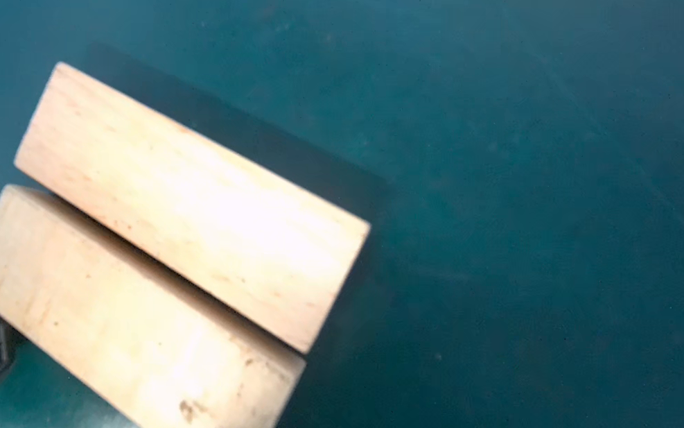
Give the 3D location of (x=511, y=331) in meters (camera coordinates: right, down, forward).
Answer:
(0.030, 0.021, 0.099)

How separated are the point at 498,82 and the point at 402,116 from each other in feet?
0.061

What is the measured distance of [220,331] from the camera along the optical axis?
0.274 feet

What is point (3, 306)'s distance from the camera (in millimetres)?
86

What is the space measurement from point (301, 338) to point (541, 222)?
0.050m

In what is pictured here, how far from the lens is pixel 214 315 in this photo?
86 millimetres

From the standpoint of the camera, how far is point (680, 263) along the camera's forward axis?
0.324 ft

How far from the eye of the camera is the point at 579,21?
0.104 metres

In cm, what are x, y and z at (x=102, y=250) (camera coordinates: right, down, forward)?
(-4.8, 0.7, 8.5)

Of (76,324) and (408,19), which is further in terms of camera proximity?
(408,19)

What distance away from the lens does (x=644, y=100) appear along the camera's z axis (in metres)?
0.102

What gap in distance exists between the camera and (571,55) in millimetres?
103

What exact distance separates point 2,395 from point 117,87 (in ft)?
0.262

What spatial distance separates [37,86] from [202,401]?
0.290 ft

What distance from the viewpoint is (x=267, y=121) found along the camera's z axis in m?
0.104

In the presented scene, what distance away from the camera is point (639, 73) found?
102mm

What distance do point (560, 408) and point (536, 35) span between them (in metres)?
0.066

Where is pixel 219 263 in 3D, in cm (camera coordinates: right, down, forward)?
(-2.4, 0.9, 8.6)

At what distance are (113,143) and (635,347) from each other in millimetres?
104

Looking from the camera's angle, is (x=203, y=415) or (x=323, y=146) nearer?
(x=203, y=415)
